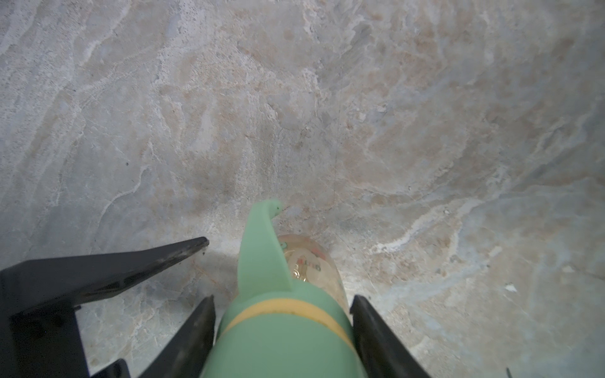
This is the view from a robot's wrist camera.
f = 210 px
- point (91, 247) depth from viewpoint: 18.5 cm.
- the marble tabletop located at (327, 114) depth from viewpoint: 16.9 cm.
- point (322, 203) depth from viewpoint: 17.2 cm.
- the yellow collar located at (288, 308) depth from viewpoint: 7.2 cm.
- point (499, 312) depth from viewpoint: 16.8 cm.
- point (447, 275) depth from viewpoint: 16.9 cm.
